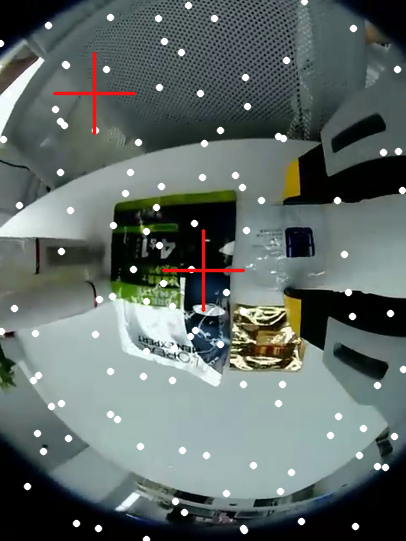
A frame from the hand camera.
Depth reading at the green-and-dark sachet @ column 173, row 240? 14.3 centimeters.
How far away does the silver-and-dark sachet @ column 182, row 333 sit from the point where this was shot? 14.3 centimeters.
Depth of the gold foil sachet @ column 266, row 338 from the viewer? 12.7 centimeters.
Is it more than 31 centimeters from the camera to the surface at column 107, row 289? No.
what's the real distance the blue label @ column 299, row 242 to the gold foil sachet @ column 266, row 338 8.0 centimeters.
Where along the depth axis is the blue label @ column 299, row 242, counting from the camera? 12.1 centimeters.
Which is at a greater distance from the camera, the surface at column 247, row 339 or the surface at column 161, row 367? The surface at column 161, row 367.
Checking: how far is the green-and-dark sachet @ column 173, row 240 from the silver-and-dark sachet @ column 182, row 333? 8.0 centimeters.
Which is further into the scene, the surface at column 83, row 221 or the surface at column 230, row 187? The surface at column 83, row 221.
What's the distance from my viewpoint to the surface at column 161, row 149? 15.0 centimeters.
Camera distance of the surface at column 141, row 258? 15.0 centimeters.
